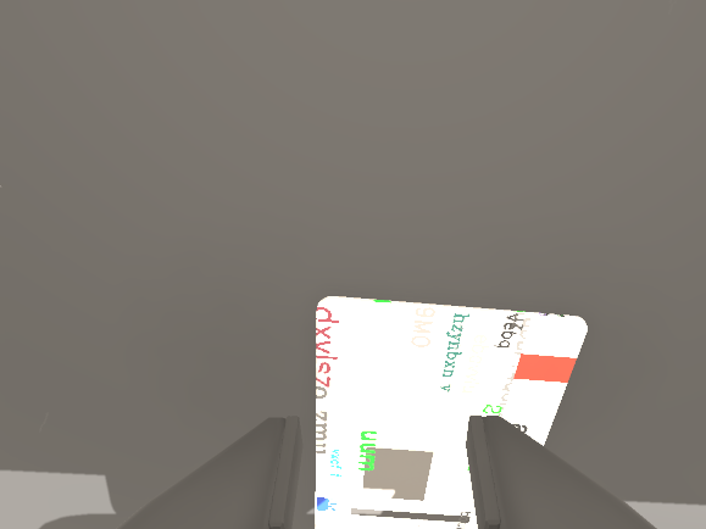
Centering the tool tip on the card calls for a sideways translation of 8 mm right.
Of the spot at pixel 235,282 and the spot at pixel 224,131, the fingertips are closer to the spot at pixel 235,282.
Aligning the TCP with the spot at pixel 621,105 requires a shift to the right.
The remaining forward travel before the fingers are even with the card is 16 mm.
